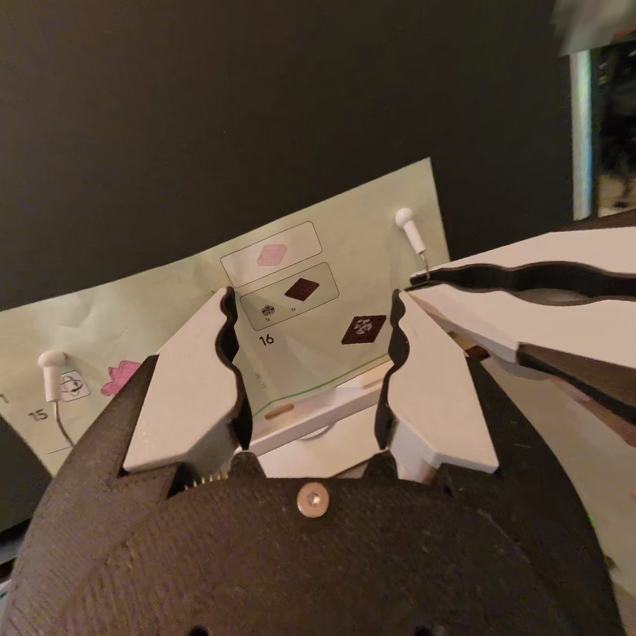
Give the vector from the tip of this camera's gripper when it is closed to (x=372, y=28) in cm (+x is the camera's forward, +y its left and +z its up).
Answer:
(-3.0, -2.5, 11.9)

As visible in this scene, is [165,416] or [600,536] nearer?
[165,416]

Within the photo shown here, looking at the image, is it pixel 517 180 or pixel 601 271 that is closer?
pixel 601 271

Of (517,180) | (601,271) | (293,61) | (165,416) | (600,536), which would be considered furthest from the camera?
(600,536)

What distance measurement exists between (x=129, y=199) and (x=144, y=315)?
55mm

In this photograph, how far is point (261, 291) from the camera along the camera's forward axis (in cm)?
14.6

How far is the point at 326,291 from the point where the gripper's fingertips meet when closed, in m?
0.005

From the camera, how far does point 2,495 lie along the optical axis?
0.156 m

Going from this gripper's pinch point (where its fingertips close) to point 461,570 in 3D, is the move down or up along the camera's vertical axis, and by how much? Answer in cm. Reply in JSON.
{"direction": "down", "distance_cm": 5.4}

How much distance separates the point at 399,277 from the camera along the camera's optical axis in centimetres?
15.7

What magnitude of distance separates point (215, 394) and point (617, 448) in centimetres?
32.3

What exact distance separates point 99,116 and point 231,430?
0.144 m

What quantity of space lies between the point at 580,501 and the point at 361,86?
0.169m

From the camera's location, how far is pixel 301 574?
0.041 m

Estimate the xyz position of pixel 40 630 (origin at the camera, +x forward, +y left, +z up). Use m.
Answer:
(0.039, 0.041, -0.046)

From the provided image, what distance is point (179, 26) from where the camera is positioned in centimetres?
11.2

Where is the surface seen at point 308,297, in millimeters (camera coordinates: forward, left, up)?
(151, 5, 12)

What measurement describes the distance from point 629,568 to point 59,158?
39.9cm

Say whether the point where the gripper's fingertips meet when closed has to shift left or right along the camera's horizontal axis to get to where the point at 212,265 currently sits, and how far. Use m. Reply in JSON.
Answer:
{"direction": "left", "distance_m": 0.055}

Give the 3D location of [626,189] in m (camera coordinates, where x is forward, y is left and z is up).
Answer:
(1.436, -1.659, 0.693)

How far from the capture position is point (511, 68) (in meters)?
0.136

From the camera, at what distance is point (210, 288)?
0.141 meters

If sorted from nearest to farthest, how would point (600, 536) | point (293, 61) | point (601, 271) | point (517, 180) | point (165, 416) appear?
1. point (165, 416)
2. point (601, 271)
3. point (293, 61)
4. point (517, 180)
5. point (600, 536)

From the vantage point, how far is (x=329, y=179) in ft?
0.452

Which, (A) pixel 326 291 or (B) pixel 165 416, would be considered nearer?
(B) pixel 165 416

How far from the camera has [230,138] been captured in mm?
126

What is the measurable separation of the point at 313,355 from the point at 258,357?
3.2 cm
